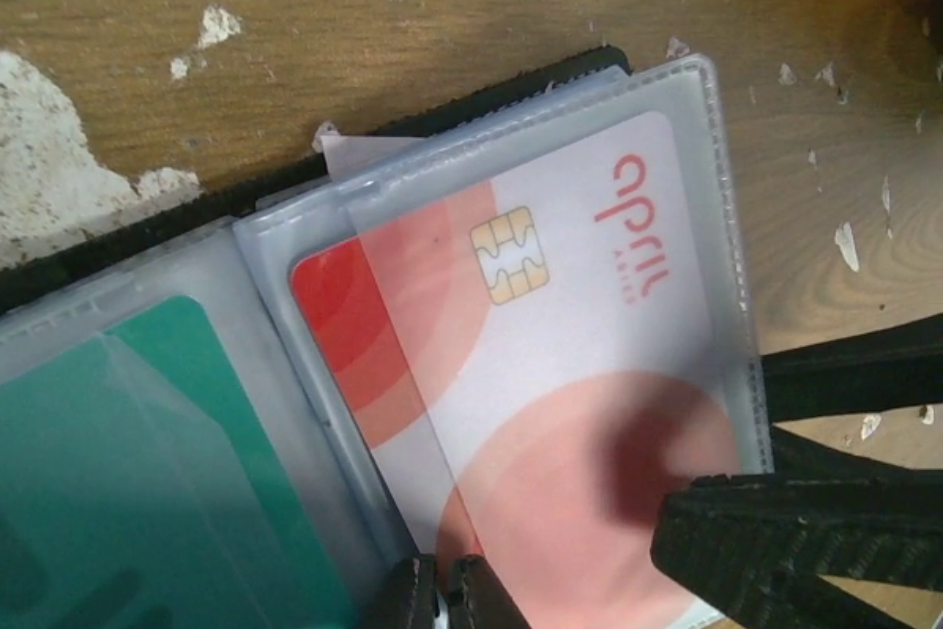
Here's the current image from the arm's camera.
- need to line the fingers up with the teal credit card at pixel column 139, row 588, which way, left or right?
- From the hand's current position, the teal credit card at pixel column 139, row 588 is to the left.
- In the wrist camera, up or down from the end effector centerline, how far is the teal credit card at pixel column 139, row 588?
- The gripper's vertical error to the teal credit card at pixel column 139, row 588, expressed in its own frame, is 2.6 cm up.
